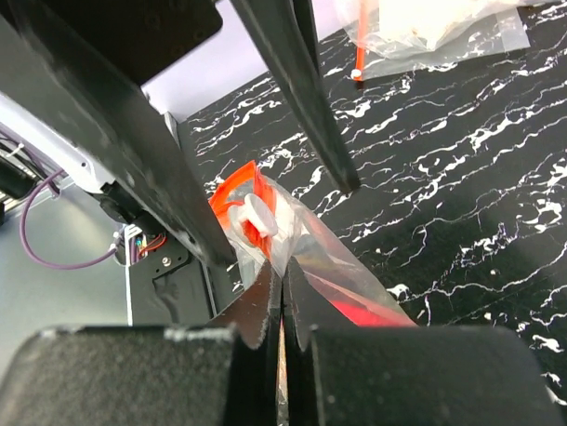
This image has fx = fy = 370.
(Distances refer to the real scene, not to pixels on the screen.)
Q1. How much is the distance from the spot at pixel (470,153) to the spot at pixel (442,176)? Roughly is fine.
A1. 5 cm.

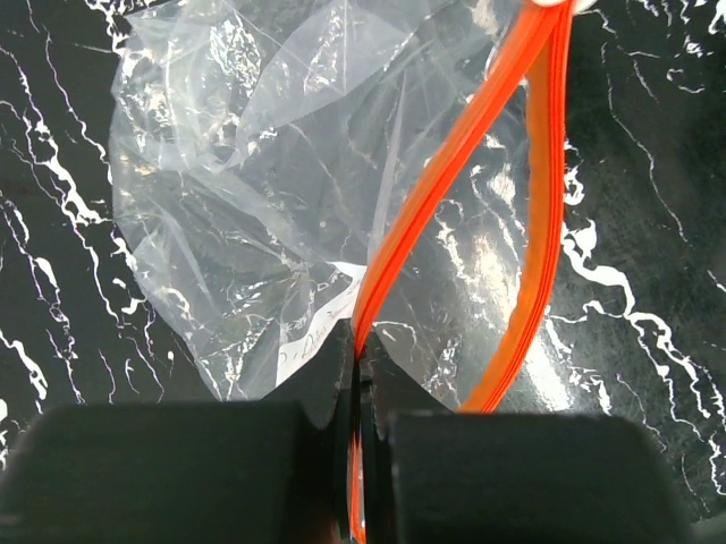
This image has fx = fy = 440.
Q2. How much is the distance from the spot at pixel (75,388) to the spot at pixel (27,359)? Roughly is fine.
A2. 5 cm.

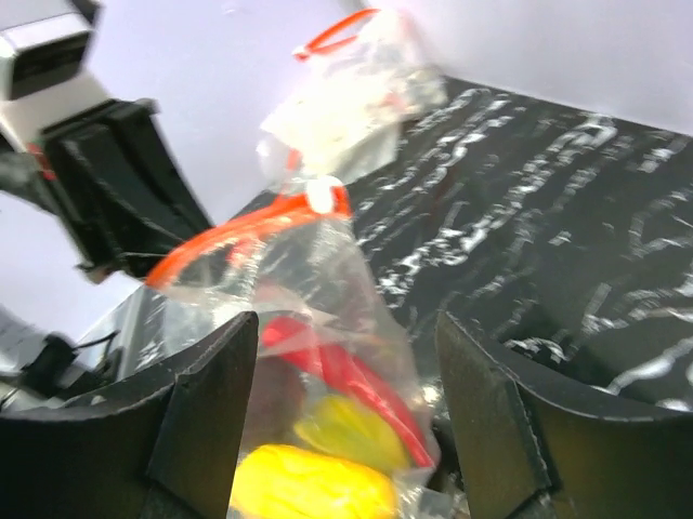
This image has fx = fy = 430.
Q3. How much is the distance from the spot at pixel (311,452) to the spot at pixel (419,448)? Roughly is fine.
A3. 7 cm.

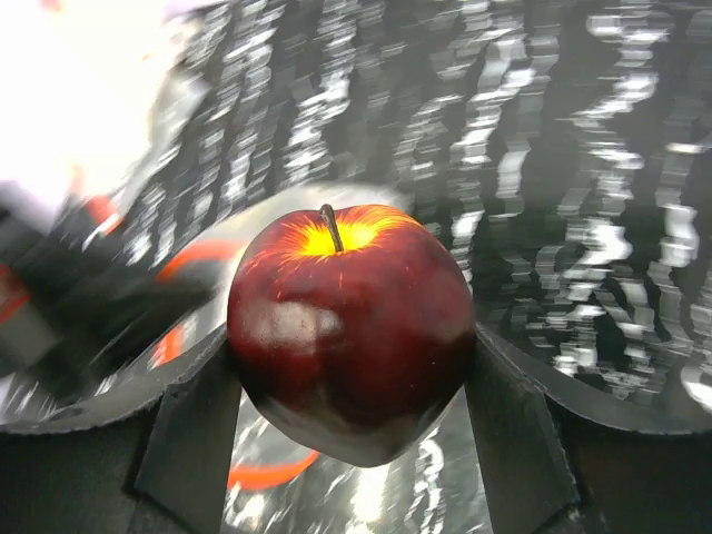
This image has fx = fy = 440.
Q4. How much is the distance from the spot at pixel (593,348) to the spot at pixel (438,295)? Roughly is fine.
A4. 32 cm.

